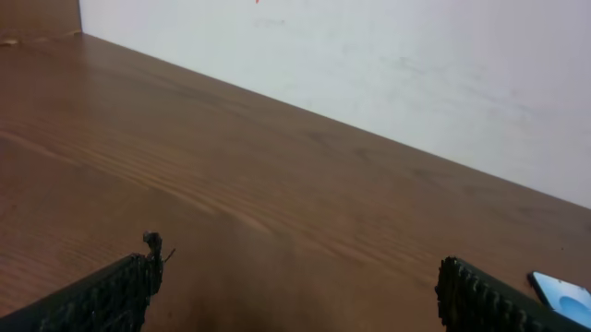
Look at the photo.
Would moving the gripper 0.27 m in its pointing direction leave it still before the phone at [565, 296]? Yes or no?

no

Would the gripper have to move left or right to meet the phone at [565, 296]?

right

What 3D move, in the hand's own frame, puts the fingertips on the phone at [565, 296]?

0.320 m to the right, 0.224 m down, 0.180 m forward

